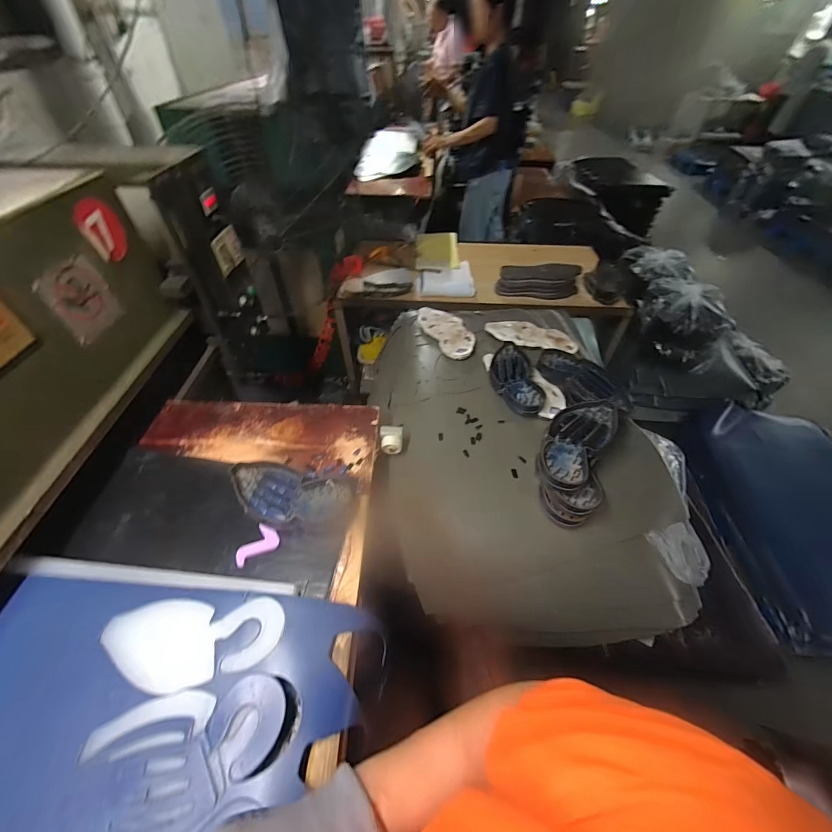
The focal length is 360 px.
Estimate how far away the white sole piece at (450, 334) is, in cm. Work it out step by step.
Endpoints: (421, 308), (467, 358)
Actual size ~ 20.5 cm
Size in pixels = sqrt((467 - 421)**2 + (358 - 308)**2) = 68 px
Distance = focal length * actual size / size in pixels = 360 * 20.5 / 68 = 108.5 cm
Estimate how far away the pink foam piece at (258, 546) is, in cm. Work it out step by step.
Endpoints: (274, 528), (238, 568)
Actual size ~ 8.6 cm
Size in pixels = sqrt((274 - 238)**2 + (568 - 528)**2) = 54 px
Distance = focal length * actual size / size in pixels = 360 * 8.6 / 54 = 57.3 cm
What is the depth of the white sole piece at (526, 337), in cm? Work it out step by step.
Endpoints: (485, 331), (578, 344)
Actual size ~ 27.7 cm
Size in pixels = sqrt((578 - 485)**2 + (344 - 331)**2) = 94 px
Distance = focal length * actual size / size in pixels = 360 * 27.7 / 94 = 106.1 cm
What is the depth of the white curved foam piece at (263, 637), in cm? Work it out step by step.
Endpoints: (249, 600), (249, 669)
Actual size ~ 9.1 cm
Size in pixels = 669 - 600 = 69 px
Distance = focal length * actual size / size in pixels = 360 * 9.1 / 69 = 47.5 cm
